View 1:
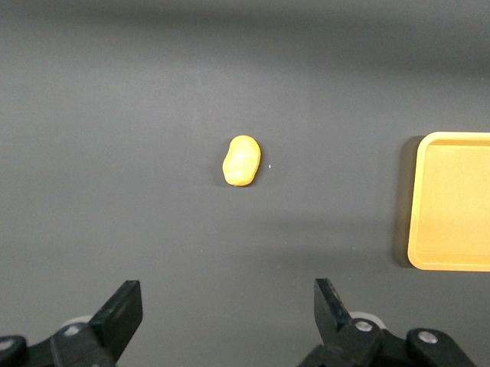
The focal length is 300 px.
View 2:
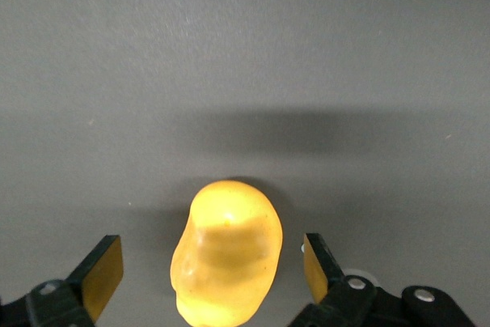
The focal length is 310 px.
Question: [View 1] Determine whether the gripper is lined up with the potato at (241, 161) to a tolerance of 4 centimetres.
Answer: nope

